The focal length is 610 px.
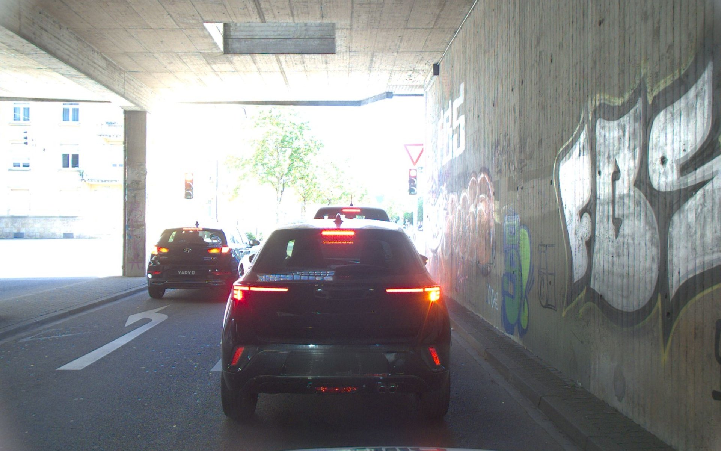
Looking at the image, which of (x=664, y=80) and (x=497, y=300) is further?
(x=497, y=300)

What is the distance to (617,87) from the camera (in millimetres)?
4939

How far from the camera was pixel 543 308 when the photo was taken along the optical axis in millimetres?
6649

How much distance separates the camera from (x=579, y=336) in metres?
5.67

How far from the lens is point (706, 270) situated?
148 inches

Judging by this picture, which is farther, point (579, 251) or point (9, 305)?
point (9, 305)

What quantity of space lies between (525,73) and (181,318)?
6157 millimetres

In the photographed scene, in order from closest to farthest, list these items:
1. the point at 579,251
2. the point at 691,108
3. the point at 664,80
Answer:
1. the point at 691,108
2. the point at 664,80
3. the point at 579,251

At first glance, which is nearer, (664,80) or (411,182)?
(664,80)

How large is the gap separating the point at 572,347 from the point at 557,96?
2.42m

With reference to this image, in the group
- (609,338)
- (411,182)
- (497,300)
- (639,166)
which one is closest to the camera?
(639,166)

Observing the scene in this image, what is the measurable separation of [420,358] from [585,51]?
10.4 ft

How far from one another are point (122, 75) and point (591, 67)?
11.1 m

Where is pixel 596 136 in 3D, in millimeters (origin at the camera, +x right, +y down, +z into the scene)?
(2017, -709, 5307)

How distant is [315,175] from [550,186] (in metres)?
53.2

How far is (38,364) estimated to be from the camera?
21.1 ft

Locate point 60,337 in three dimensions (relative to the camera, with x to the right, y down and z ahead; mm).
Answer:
(-3975, 1433, 7880)

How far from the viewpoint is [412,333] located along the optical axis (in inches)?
168

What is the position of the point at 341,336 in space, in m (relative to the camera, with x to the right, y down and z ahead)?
(-0.18, 0.77, 4.25)

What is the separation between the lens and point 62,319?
9.28 metres

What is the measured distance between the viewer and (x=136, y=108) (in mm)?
14577

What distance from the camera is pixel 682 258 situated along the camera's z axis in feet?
13.1

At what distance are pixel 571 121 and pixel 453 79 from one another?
635 centimetres
